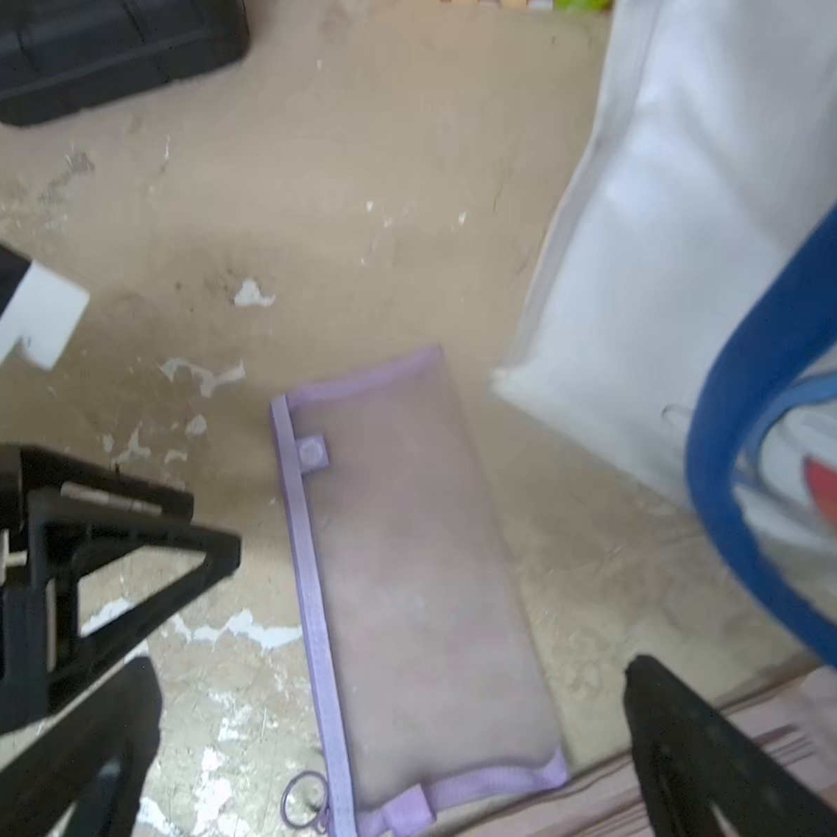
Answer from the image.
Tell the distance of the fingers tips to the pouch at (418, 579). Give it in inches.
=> 6.8 inches
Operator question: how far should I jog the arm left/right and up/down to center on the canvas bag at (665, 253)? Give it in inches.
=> 3.3 inches right / 2.6 inches up
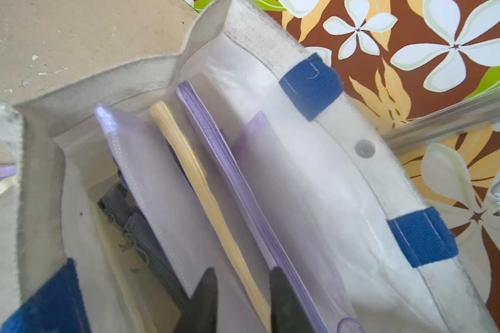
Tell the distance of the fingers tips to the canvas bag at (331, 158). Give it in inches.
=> 5.6 inches
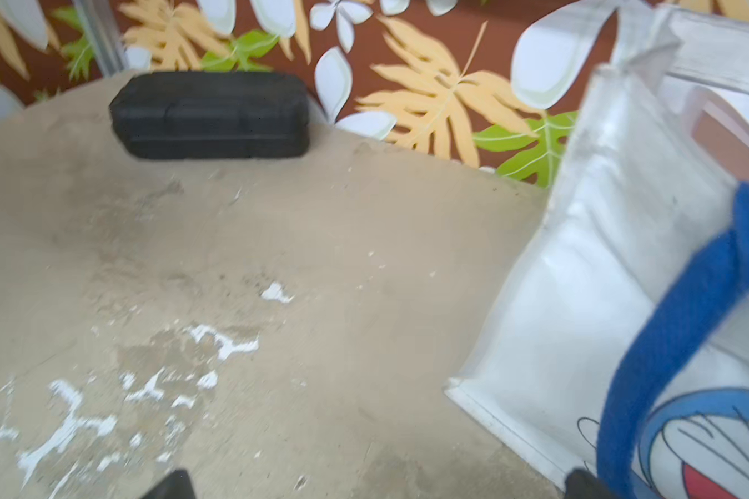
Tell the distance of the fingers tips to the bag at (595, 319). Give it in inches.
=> 5.6 inches
